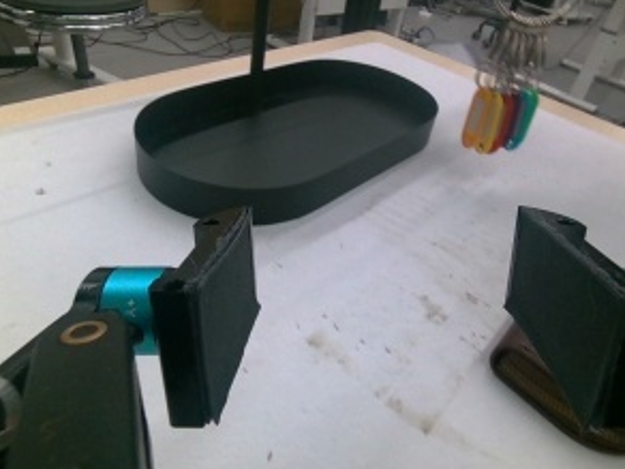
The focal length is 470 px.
1. Going by depth from the camera, is the spot at (275, 309) the nearer one relative to the tags located at (501, 118)? Answer yes or no.
yes
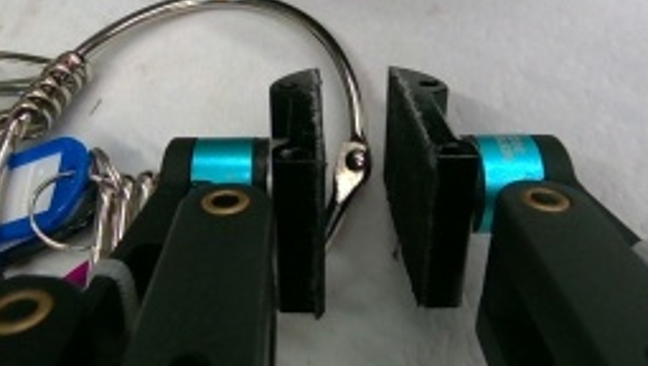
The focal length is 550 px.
2. Going by depth from the camera, is the spot at (90, 19) the nearer one relative to the spot at (473, 202)? Answer yes or no.
no
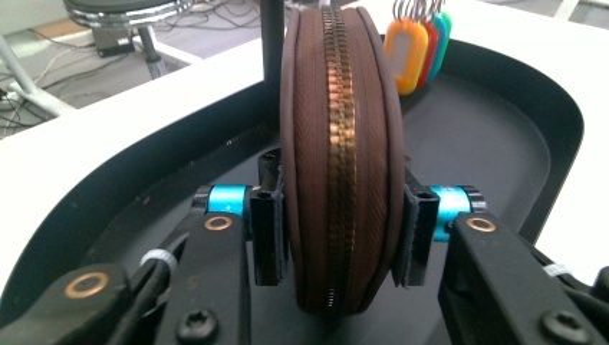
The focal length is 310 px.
3. Going by depth from the camera, is the spot at (282, 327) the nearer one relative to the tray located at (496, 135)? Answer yes or no.
yes
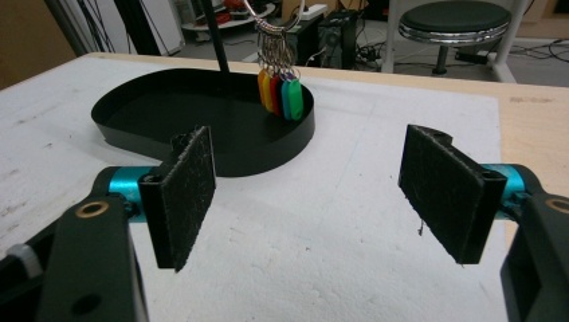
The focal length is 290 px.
4. Going by depth from the camera, is the spot at (380, 67) the nearer one relative to the black tray located at (200, 114)? Answer yes or no.
no
